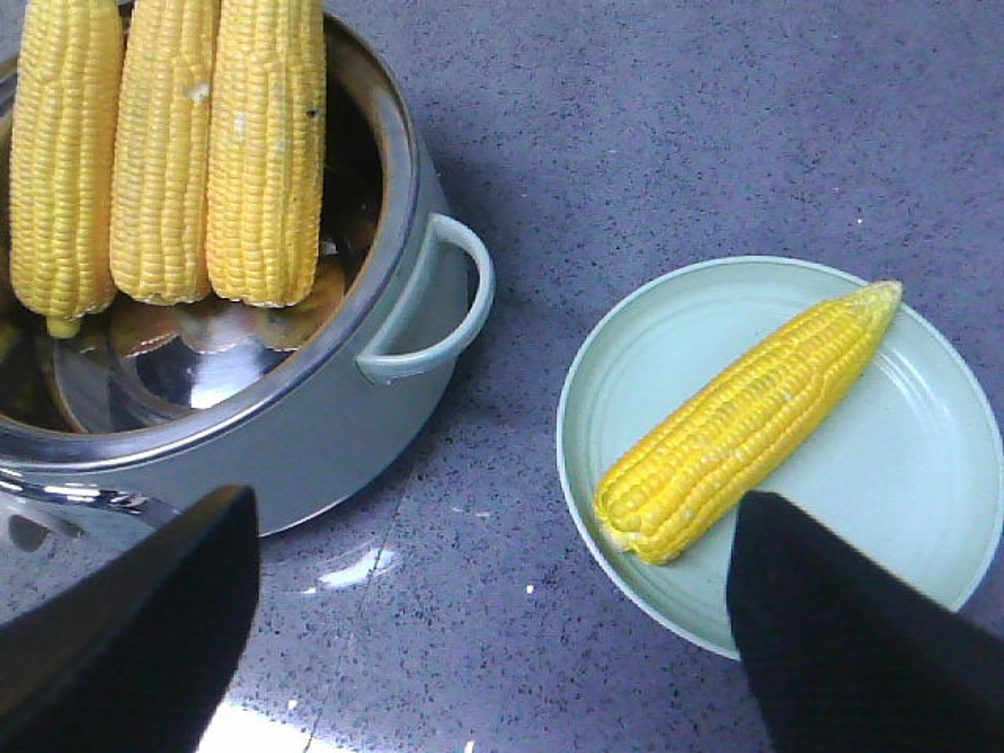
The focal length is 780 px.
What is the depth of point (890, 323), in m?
0.376
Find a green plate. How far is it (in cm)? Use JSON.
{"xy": [901, 471], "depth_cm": 36.8}
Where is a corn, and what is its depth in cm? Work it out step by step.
Pixel: (733, 432)
Edge pixels: (612, 540), (898, 283)
Apparent size = √((898 − 612)² + (540 − 283)²) = 385 px
Real size ≈ 18.4 cm
Depth = focal length × real size / apparent size = 780 × 18.4 / 385 = 37.3 cm
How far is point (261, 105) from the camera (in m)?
0.332
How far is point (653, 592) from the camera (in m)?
0.349
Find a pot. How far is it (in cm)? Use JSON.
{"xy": [173, 403], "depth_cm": 39.9}
